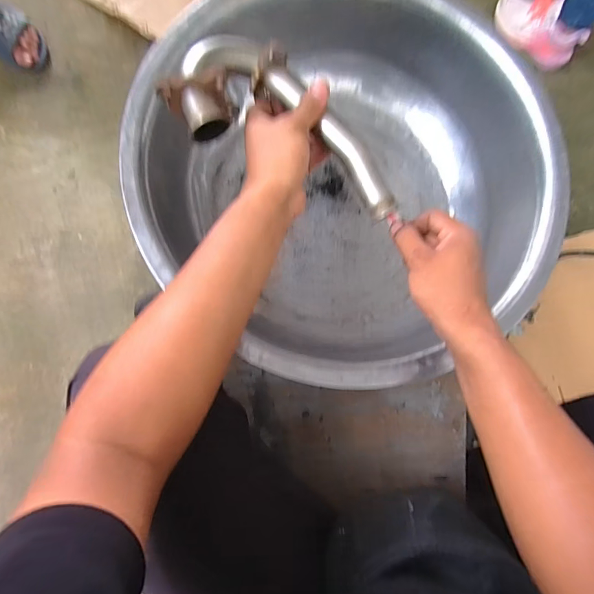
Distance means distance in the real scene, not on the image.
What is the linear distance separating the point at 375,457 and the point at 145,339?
1.276ft

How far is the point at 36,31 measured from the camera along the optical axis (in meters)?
0.903

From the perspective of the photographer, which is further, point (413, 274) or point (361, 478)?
point (361, 478)

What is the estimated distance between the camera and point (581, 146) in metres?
1.068

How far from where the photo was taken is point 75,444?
0.815ft

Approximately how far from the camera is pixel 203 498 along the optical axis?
1.278 ft

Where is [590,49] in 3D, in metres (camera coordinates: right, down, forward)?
(0.870, -0.732, 1.142)

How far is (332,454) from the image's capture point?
21.01 inches

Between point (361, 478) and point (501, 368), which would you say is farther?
point (361, 478)

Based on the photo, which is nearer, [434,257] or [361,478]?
[434,257]

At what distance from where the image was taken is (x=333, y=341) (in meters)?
0.542

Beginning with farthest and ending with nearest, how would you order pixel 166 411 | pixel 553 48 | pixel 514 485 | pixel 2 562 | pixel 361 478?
pixel 553 48
pixel 361 478
pixel 514 485
pixel 166 411
pixel 2 562

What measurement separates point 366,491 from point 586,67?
4.333 ft

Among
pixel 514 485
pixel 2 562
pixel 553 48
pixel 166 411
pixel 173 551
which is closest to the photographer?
pixel 2 562

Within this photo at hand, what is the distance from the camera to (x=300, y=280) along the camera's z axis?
563 millimetres

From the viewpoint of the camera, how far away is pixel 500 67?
48.2 centimetres

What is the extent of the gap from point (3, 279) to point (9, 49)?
0.521 metres

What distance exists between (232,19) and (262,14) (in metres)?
0.045

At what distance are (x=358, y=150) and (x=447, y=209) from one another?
0.266 m

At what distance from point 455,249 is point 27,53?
107.6cm

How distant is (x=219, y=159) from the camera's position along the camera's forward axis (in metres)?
0.556

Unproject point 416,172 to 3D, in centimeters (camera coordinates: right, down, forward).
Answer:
(18.6, -19.2, 59.6)

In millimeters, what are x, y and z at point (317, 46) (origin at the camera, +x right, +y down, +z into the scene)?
(29, -343, 528)
